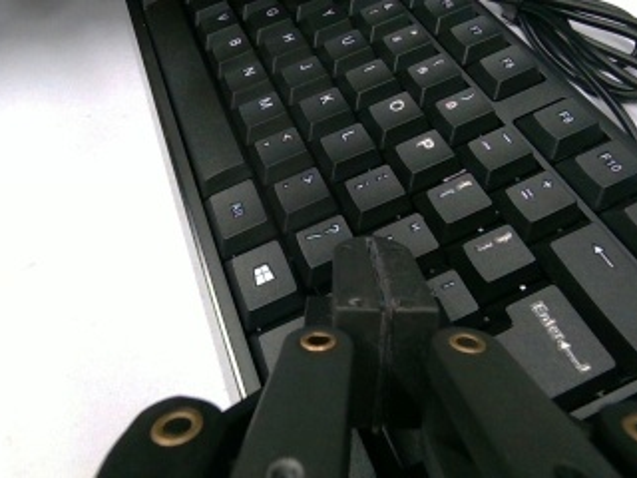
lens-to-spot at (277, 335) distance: 10.9 centimetres
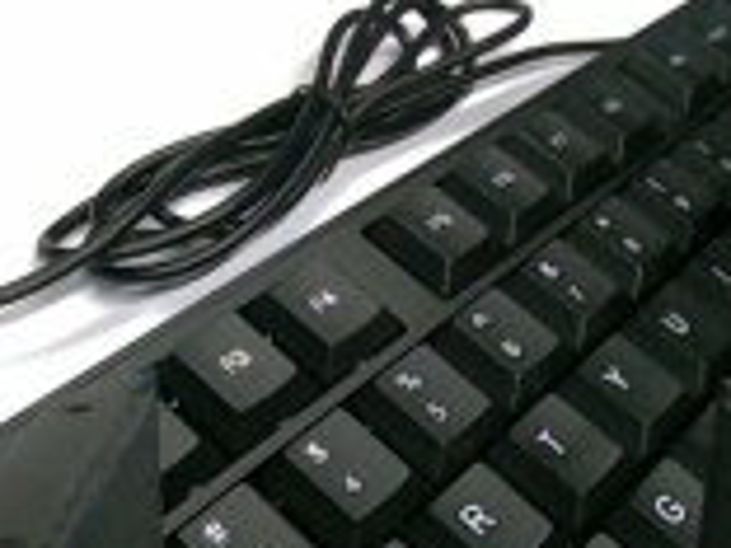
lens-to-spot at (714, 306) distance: 18.0 centimetres
